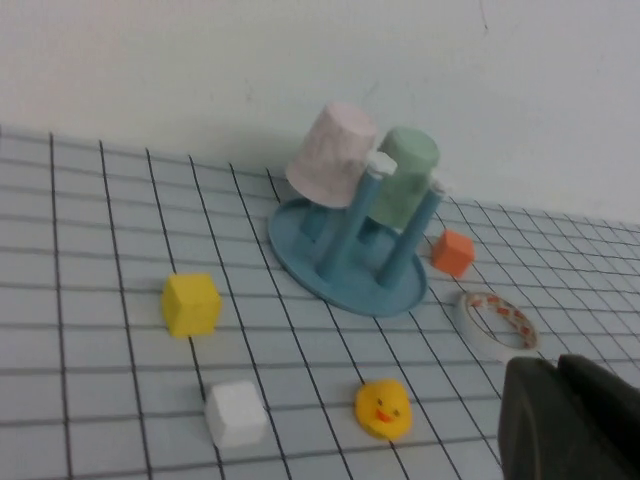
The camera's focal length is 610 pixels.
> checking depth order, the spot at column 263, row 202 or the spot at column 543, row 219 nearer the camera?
I'd say the spot at column 263, row 202.
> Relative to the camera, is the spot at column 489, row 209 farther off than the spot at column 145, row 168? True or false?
True.
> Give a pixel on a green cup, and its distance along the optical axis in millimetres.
column 405, row 185, 632 mm
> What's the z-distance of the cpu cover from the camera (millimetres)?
I can't find the cpu cover in this picture.
